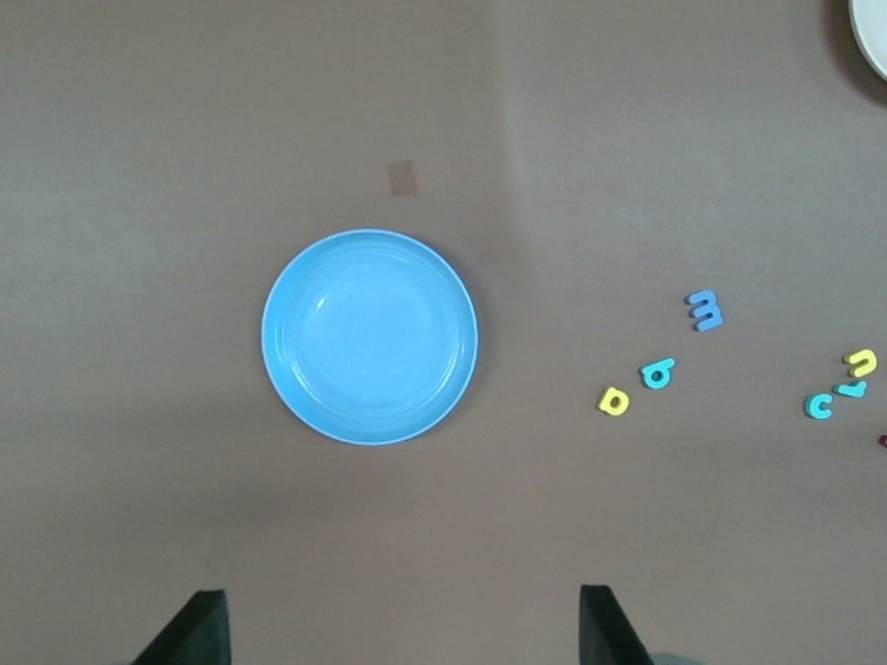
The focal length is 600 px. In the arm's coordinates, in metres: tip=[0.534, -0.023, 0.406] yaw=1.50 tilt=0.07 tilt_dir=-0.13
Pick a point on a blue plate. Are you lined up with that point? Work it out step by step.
Blue plate: pixel (371, 339)
Spot straight below the gripper: (435, 371)
Gap right in the picture ≈ -0.060 m
Gap up in the picture ≈ 0.032 m
Picture right, in the arm's axes = (cos(yaw), sin(yaw)) = (cos(1.50), sin(1.50)) = (0.071, 0.997)
Picture up, in the arm's axes = (-sin(yaw), cos(yaw)) = (-0.997, 0.071)
Move = gap right · picture right + gap up · picture up = -0.060 · (0.071, 0.997) + 0.032 · (-0.997, 0.071) = (-0.036, -0.058) m
New position = tip + move = (0.534, -0.023) + (-0.036, -0.058) = (0.498, -0.081) m
Distance to move = √((-0.036)² + (-0.058)²) = 0.068 m
Lined up (within 0.02 m)? 0.068 ≥ 0.02, so no
